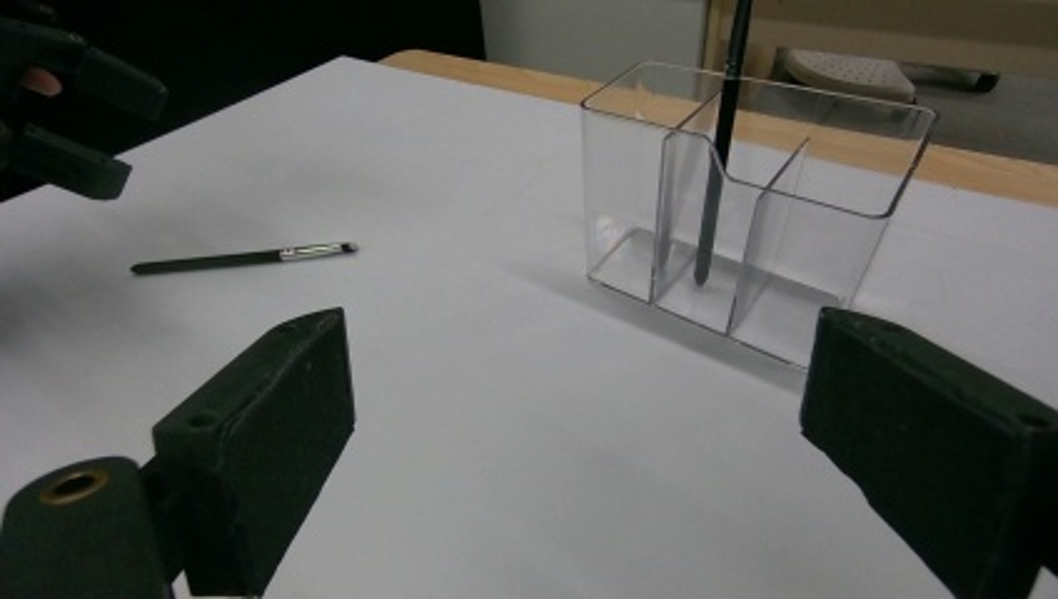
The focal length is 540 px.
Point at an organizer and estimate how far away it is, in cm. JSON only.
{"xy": [827, 148], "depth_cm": 23.6}
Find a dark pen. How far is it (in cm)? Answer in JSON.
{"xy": [303, 253], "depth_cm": 34.2}
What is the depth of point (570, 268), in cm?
31.3
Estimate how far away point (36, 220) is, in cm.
40.8
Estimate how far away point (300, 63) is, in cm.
134.6
